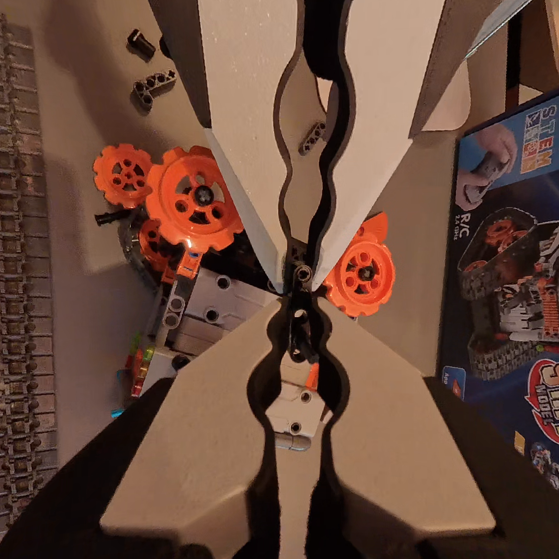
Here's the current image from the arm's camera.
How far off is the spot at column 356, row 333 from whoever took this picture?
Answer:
around 109 millimeters
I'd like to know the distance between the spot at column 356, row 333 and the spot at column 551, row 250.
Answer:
around 269 millimeters
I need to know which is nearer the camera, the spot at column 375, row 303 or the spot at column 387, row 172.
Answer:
the spot at column 387, row 172
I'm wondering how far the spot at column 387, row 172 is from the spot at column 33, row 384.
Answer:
around 243 millimeters
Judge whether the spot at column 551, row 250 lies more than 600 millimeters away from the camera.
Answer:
no
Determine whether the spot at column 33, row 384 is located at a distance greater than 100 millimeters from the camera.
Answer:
yes
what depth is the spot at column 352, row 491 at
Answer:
around 64 millimeters
